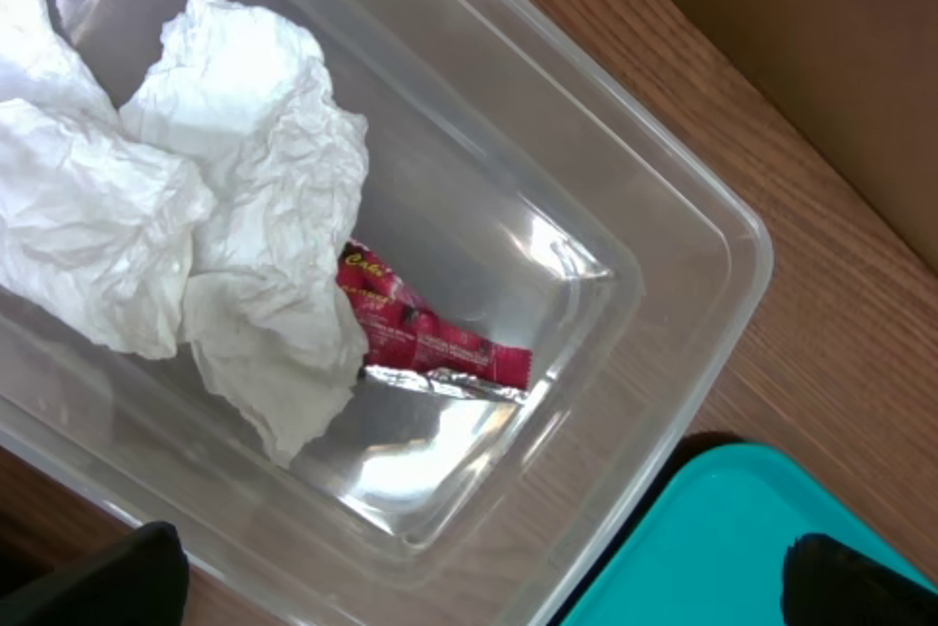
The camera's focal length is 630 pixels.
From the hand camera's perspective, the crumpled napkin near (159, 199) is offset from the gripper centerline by 0.7 inches up.
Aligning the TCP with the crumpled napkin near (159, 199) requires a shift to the left.
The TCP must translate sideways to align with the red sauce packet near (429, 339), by 0.9 inches to the left.
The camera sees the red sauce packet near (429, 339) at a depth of 10.1 inches.
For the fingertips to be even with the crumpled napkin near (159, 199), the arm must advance 6.1 inches.
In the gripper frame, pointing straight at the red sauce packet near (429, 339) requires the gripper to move down.
